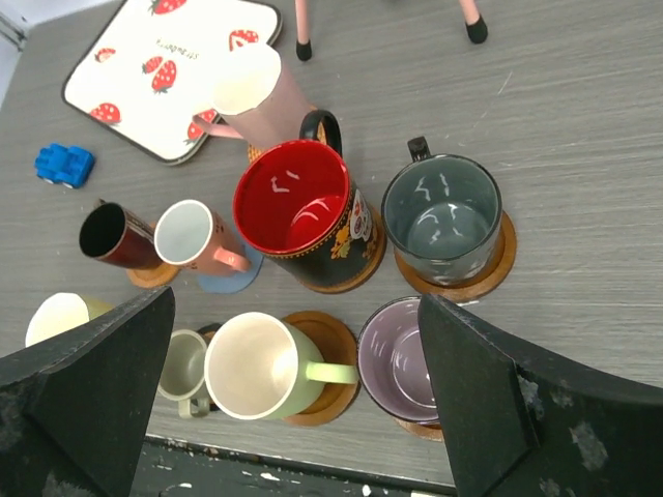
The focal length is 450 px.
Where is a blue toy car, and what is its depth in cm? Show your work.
Position in the image: (66, 164)
Endpoints: (59, 184), (67, 146)
Size in the image = √((67 − 59)² + (184 − 146)²) = 39 px
True size ≈ 6.0 cm
Distance = focal length × true size / size in the image = 450 × 6.0 / 39 = 69.2 cm
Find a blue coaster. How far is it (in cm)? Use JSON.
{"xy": [223, 281], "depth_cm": 51.1}
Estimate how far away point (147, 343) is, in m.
0.13
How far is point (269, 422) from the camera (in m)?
0.44
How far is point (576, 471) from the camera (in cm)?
6.5
